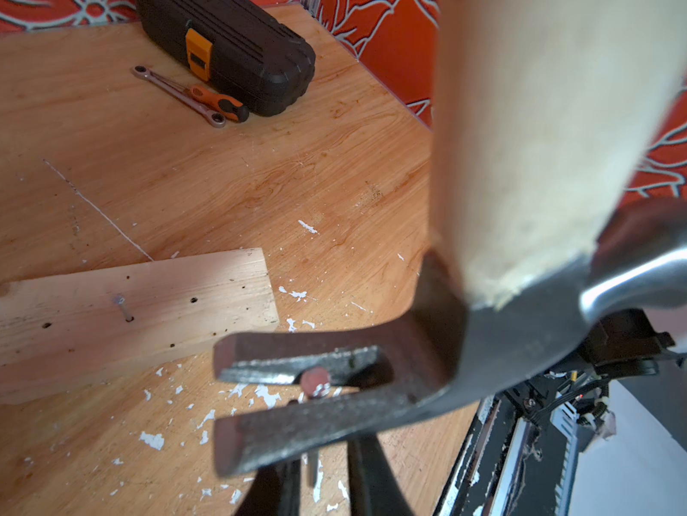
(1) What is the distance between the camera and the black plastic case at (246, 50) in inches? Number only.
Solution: 15.3
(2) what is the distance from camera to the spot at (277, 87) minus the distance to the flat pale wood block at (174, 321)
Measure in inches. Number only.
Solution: 6.6
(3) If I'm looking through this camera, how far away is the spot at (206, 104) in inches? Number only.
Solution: 15.8
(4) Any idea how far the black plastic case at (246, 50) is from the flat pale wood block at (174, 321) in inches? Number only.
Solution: 14.1
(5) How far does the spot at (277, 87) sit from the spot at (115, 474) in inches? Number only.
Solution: 17.2
